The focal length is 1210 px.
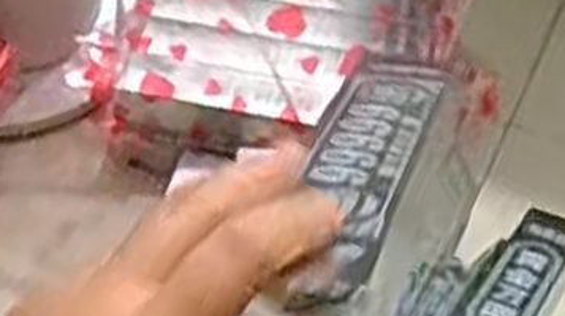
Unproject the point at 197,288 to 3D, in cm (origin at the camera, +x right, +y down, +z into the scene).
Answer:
(-2.3, 3.5, 32.3)

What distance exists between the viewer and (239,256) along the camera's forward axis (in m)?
0.326

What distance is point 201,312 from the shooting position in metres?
0.323

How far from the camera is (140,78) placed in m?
0.966

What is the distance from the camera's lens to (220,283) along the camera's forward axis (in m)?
0.325

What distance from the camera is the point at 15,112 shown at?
3.294 ft

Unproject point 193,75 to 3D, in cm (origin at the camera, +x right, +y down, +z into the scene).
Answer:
(-7.0, -6.5, 95.3)

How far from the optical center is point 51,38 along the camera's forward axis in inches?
39.89

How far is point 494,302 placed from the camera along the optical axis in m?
0.763

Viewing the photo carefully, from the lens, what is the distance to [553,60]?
3.878 ft

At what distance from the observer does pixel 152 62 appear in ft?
3.147
